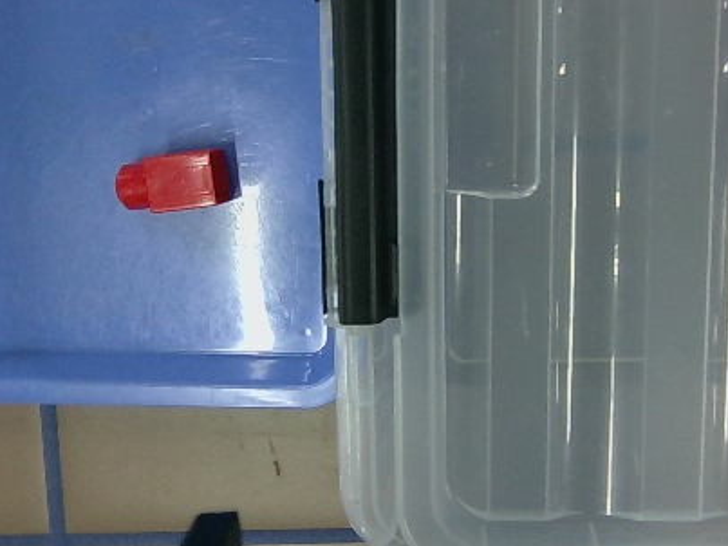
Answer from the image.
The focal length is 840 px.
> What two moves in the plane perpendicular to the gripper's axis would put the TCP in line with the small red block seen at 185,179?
You'd move 0.151 m left and 0.047 m up.
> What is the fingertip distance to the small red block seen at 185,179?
About 0.344 m straight-line.
